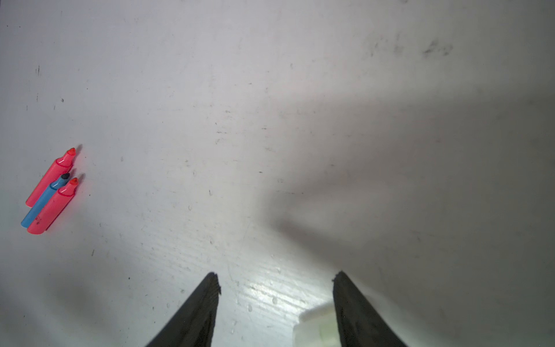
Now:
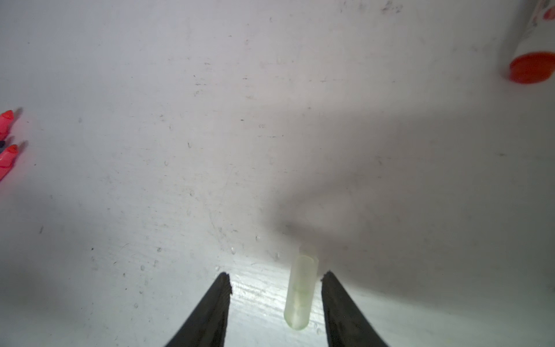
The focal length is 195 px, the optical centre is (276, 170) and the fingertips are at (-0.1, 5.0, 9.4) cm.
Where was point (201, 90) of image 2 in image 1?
[222, 138]
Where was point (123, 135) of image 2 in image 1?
[155, 176]
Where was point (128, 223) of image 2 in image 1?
[157, 260]
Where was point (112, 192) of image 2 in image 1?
[145, 228]
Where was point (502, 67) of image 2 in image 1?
out of view
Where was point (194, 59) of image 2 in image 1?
[216, 107]
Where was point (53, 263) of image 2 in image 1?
[100, 284]
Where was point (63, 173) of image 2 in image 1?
[109, 205]
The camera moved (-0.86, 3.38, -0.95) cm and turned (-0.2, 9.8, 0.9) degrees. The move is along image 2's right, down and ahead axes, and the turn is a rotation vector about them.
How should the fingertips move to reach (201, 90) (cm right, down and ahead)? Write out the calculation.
Match in image 1: (222, 138)
Lens distortion: small
Corrected for the turn = (222, 138) rotated by (0.2, -9.8, -0.9) degrees = (183, 136)
Disparity in y = 136 − 90 = 46 px
Pixels from centre = 136 − 170 = -34 px
Depth = (focal length × move down − pixels from centre × move ahead) ÷ disparity = (195 × 3.38 − (-34) × (-0.95)) ÷ 46 = (659.1 − 32.3) ÷ 46 = 626.8 ÷ 46 = 13.6 cm
Right of the camera ≈ -5.3 cm
Down from the camera ≈ -5.2 cm
Offset = (right, down, depth) − fingertips = (-5.3, -5.2, 13.6) − (-0.1, 5.0, 9.4) = (-5.2, -10.2, 4.2) cm
Between the fingers? no
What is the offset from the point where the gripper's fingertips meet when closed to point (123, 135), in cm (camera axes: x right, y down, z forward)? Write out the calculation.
Match in image 1: (155, 176)
Lens distortion: small
Corrected for the turn = (155, 176) rotated by (0.2, -9.8, -0.9) degrees = (103, 179)
Disparity in y = 179 − 135 = 44 px
Pixels from centre = 179 − 170 = 9 px
Depth = (focal length × move down − pixels from centre × move ahead) ÷ disparity = (195 × 3.38 − 9 × (-0.95)) ÷ 44 = (659.1 − (-8.55)) ÷ 44 = 667.65 ÷ 44 = 15.2 cm
Right of the camera = (x − centre x) × depth ÷ focal length = (123 − 276) × 15.2 ÷ 195 = -11.9 cm
Down from the camera = (y − centre y) × depth ÷ focal length = (135 − 170) × 15.2 ÷ 195 = -2.7 cm
Offset = (right, down, depth) − fingertips = (-11.9, -2.7, 15.2) − (-0.1, 5.0, 9.4) = (-11.8, -7.7, 5.8) cm
Between the fingers? no
